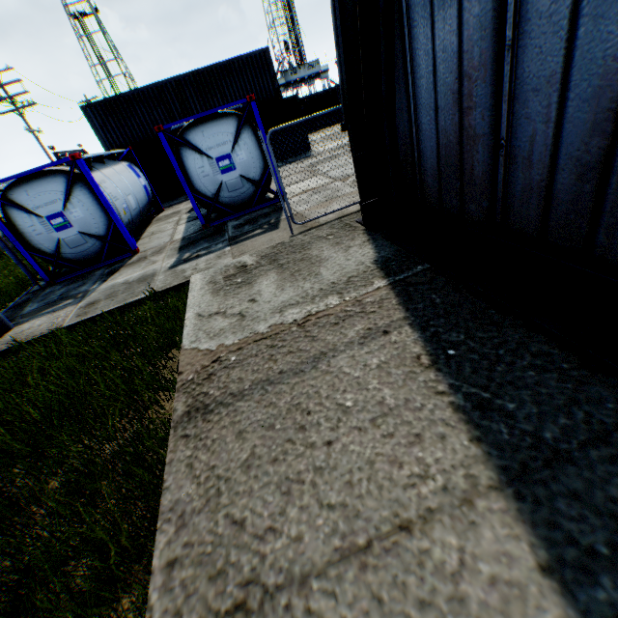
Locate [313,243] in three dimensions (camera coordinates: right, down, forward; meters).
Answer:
(0.07, -1.09, 5.16)

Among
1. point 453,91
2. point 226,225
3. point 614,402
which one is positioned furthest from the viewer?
point 226,225

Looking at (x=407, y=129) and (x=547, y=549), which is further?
(x=407, y=129)

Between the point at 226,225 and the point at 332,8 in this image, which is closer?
the point at 332,8

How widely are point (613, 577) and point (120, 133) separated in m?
26.1

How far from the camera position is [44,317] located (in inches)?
293

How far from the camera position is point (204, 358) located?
334 centimetres

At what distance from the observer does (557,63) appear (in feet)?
6.39

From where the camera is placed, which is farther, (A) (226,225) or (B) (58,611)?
(A) (226,225)

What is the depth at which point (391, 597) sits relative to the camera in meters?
1.41

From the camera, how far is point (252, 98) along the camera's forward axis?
29.3ft

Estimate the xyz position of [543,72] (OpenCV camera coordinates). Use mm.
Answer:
(1551, -1564, 2047)

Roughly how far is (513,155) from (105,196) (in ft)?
34.4

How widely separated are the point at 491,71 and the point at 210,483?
3.69 meters

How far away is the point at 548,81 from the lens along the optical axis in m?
2.03

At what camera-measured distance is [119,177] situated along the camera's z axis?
37.4 feet

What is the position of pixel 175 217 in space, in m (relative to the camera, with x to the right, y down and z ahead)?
(-5.77, -3.94, 13.34)

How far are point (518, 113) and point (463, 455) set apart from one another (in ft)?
8.10

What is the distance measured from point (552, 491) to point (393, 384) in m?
1.05

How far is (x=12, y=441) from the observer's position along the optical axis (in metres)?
3.40

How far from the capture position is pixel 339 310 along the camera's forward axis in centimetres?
338

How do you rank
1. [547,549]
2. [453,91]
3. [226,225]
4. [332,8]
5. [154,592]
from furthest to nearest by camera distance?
[226,225] > [332,8] > [453,91] > [154,592] > [547,549]

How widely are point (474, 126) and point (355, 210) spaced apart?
482 cm
